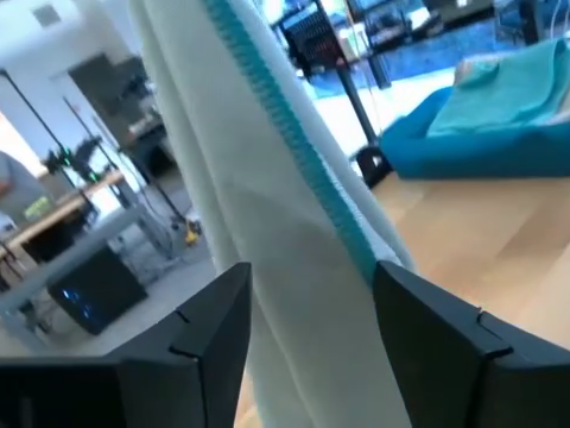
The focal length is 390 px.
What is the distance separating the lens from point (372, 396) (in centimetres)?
11.9

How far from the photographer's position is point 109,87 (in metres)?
3.10

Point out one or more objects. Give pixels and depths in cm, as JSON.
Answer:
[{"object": "towel", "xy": [310, 321], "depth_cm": 11.6}, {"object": "white cloth", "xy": [306, 296], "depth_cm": 11.5}]

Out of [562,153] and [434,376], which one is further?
[562,153]

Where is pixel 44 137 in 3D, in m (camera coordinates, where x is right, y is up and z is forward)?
(-2.046, 0.651, 3.197)

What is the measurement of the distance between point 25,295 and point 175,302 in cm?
100.7

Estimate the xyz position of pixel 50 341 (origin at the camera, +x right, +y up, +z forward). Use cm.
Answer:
(-180.7, -98.3, 287.9)

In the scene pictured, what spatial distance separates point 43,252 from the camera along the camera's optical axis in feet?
9.15

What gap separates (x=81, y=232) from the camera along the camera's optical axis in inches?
114.80

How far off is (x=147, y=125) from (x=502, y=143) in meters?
3.11

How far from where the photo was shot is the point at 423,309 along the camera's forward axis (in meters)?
0.08

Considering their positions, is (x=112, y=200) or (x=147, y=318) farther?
(x=112, y=200)

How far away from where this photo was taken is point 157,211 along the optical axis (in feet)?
11.22

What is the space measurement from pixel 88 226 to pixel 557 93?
312.1cm

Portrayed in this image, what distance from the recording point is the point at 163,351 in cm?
6.0

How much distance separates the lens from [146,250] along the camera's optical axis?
10.439 feet

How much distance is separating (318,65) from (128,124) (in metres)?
1.67

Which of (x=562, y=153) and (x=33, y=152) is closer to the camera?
(x=562, y=153)
